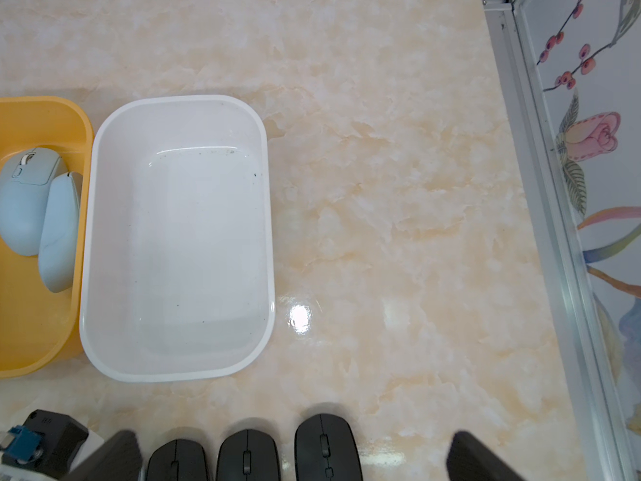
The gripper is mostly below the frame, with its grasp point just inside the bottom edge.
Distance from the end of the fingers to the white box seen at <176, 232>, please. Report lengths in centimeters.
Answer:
29.9
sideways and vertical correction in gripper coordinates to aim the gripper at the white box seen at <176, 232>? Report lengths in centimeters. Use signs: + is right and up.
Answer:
(-12.9, -3.5)
